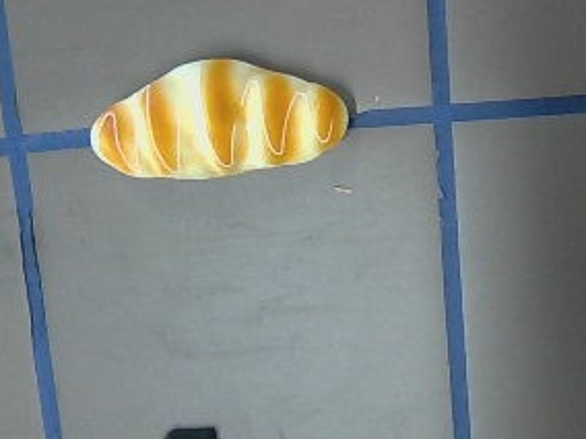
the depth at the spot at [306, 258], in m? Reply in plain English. In this image, the depth of the spot at [306, 258] is roughly 0.547 meters.
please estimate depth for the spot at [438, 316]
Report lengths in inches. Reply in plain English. Seen from the camera, the spot at [438, 316] lies at a depth of 21.2 inches.
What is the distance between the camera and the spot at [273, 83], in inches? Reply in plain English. Looking through the camera, the spot at [273, 83] is about 20.1 inches away.
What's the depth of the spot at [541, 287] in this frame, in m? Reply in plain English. The z-distance from the camera to the spot at [541, 287] is 0.524 meters.
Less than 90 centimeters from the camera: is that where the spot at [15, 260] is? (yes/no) yes
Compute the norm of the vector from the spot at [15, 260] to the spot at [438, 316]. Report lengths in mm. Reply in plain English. The actual distance between the spot at [15, 260] and the spot at [438, 316] is close to 243 millimeters.
